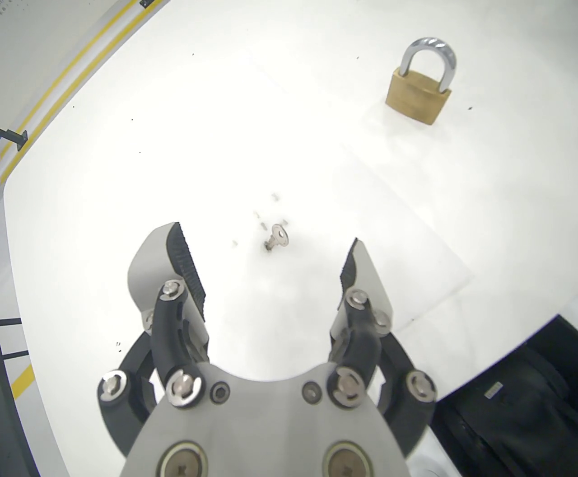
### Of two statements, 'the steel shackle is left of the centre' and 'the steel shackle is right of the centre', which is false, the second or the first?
the first

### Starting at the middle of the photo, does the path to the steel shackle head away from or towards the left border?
away from

